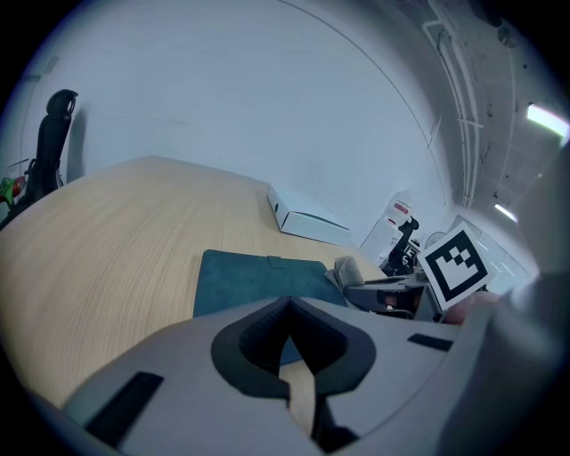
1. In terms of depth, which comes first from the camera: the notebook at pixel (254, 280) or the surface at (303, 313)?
surface at (303, 313)
